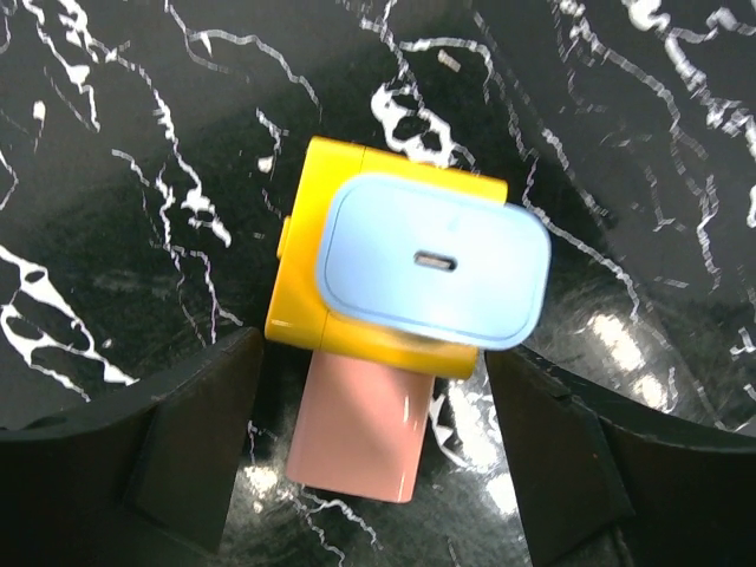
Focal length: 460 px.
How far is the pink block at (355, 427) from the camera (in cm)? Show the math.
Physical span ≈ 4.0 cm
Edges: (298, 415), (421, 441)
Span in pixels = √((421 − 298)² + (441 − 415)²) = 126 px
Distance from the camera = focal length × physical span / span in pixels = 460 × 4.0 / 126 = 14.6 cm
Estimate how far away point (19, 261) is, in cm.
17.3
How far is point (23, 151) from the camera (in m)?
0.18
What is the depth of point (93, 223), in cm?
17.7
